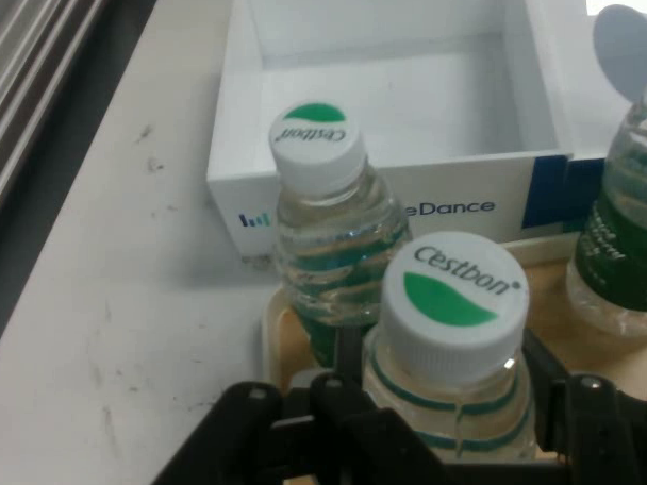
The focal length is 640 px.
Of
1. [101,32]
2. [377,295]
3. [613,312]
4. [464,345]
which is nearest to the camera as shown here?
[464,345]

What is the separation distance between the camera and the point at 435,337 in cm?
14.4

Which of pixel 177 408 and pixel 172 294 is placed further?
pixel 172 294

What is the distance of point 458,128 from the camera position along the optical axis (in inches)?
18.10

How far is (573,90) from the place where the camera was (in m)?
0.362

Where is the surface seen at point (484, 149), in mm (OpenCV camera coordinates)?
(111, -64, 445)

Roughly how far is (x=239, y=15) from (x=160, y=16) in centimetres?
16.5

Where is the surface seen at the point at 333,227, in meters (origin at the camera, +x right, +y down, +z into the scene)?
(0.004, -0.006, 0.238)

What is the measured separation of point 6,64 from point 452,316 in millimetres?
644

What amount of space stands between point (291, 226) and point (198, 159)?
259mm

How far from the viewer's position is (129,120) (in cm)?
51.9

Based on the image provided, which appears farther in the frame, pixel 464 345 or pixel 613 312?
pixel 613 312

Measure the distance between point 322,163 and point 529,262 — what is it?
218mm

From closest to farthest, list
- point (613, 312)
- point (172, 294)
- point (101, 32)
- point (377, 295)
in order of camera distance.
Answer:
point (377, 295) < point (613, 312) < point (172, 294) < point (101, 32)

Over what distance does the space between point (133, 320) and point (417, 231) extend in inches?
7.42

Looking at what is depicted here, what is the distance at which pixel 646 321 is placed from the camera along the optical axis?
0.333 m

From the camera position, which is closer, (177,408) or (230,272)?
(177,408)

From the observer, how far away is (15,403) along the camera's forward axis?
391mm

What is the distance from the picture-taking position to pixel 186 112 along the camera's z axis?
0.515m

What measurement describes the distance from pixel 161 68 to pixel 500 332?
0.474 metres

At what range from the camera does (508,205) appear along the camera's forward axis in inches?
14.69

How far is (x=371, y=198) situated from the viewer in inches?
9.40

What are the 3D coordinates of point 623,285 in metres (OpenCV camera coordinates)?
(0.145, 0.021, 0.315)
